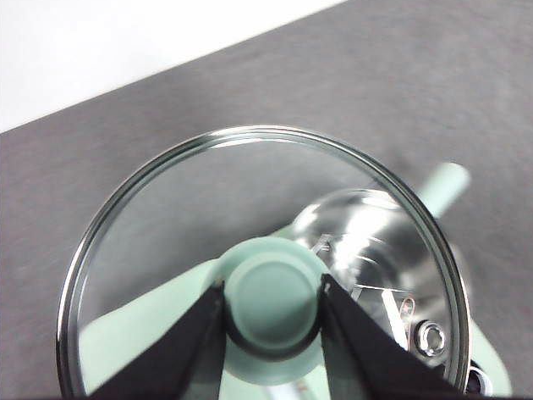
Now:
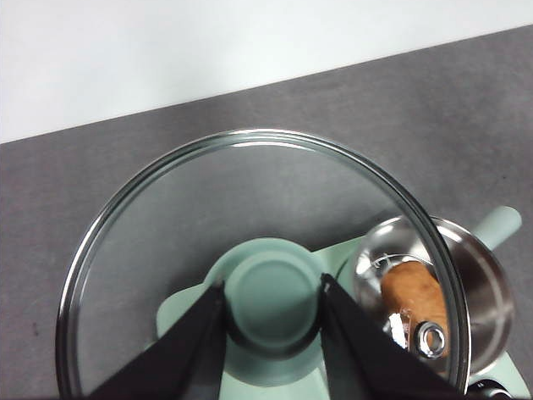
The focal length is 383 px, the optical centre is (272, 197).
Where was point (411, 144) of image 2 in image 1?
[349, 107]
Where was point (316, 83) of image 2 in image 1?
[237, 55]
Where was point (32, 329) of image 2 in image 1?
out of view
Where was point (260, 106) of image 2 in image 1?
[175, 90]
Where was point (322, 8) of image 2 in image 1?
out of view
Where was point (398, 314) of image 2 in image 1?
hidden
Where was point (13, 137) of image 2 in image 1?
out of view
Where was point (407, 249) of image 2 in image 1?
[346, 231]
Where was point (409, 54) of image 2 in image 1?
[334, 8]
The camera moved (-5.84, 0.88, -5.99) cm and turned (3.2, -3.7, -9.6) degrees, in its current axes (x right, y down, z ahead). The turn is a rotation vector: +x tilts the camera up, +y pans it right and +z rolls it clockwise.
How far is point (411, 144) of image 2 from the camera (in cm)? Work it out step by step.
Match in image 1: (349, 107)
Lens distortion: small
With the camera's turn undone = (349, 107) rotated by (-3.2, 3.7, 9.6) degrees = (386, 144)
Shift in x = 386 − 411 = -25 px
Pixels from centre = 386 − 272 = 114 px
Depth = (focal length × move right − pixels from centre × move ahead) ÷ shift = (383 × (-5.84) − 114 × (-5.99)) ÷ (-25) = (-2236.72 − (-682.86)) ÷ (-25) = -1553.86 ÷ (-25) = 62.2 cm
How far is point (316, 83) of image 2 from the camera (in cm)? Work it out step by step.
Match in image 1: (237, 55)
Lens distortion: small
With the camera's turn undone = (237, 55) rotated by (-3.2, 3.7, 9.6) degrees = (284, 77)
Shift in x = 284 − 316 = -32 px
Pixels from centre = 284 − 272 = 12 px
Depth = (focal length × move right − pixels from centre × move ahead) ÷ shift = (383 × (-5.84) − 12 × (-5.99)) ÷ (-32) = (-2236.72 − (-71.88)) ÷ (-32) = -2164.84 ÷ (-32) = 67.7 cm
